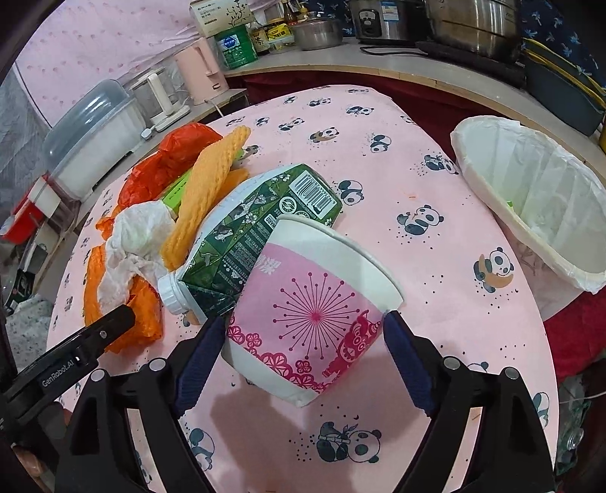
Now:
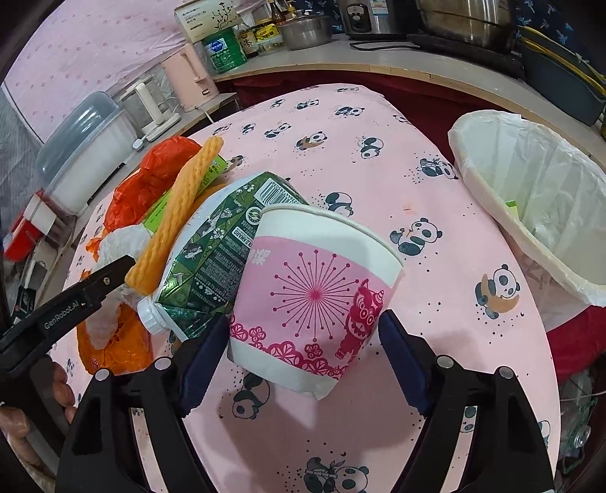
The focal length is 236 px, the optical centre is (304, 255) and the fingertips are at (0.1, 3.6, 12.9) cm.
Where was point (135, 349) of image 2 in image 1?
[146, 319]
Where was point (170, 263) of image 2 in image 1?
[199, 242]
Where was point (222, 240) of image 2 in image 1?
[254, 226]
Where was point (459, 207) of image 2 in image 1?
[459, 197]
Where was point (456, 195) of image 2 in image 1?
[457, 188]
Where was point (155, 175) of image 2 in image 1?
[173, 157]
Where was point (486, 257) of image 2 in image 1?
[483, 240]
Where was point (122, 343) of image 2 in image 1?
[133, 312]
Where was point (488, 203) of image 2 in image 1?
[486, 197]
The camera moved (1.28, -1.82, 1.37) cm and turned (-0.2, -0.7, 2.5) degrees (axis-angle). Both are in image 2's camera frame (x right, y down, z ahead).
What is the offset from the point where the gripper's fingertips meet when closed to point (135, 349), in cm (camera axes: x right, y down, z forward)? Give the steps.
In image 1: (146, 319)
Lens distortion: too large to triangulate
Depth ~ 14.0 cm
Right of the camera ~ -13.5 cm
Down from the camera ~ 7.5 cm
From the fingertips = (right, down, depth) - fingertips = (-13.5, 7.5, 14.0) - (0.1, 3.6, 12.9) = (-13.6, 3.9, 1.1) cm
Would the fingertips close on that exact spot? no
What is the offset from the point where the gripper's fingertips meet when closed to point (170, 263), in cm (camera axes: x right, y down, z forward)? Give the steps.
In image 1: (199, 242)
Lens distortion: too large to triangulate
Depth ~ 12.6 cm
Right of the camera ~ -8.1 cm
Down from the camera ~ 0.5 cm
From the fingertips = (right, down, depth) - fingertips = (-8.1, 0.5, 12.6) - (0.1, 3.6, 12.9) = (-8.2, -3.1, -0.3) cm
Would the fingertips close on that exact spot? no
